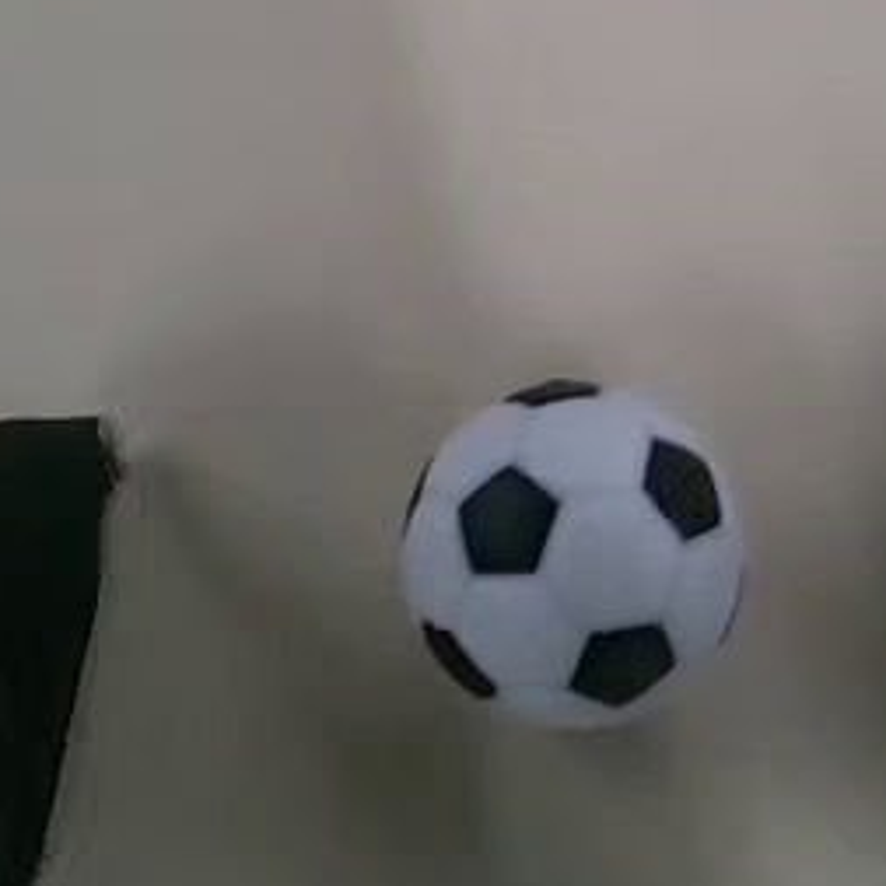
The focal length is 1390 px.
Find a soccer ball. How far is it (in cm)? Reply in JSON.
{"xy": [569, 551], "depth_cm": 8.1}
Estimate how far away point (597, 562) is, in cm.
8.1
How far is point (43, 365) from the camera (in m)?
0.105
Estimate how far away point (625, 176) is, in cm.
11.4
